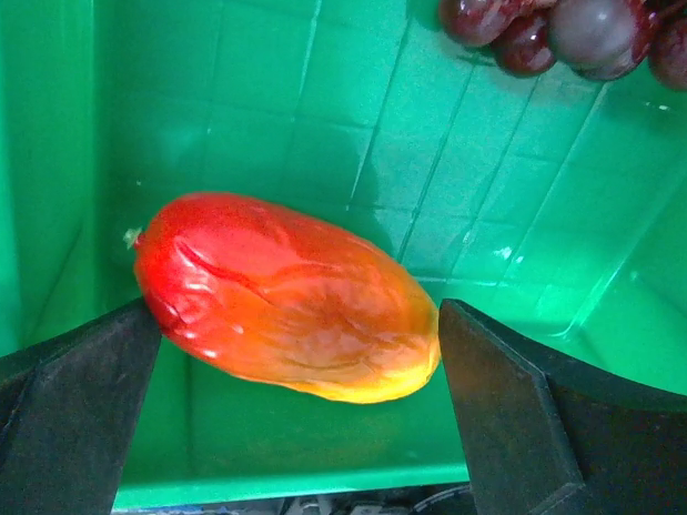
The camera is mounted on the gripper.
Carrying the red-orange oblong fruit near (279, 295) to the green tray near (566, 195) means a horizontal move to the right in the frame.
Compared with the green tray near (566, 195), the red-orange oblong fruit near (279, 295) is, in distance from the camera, closer.
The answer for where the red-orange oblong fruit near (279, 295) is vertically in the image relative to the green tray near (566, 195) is down.
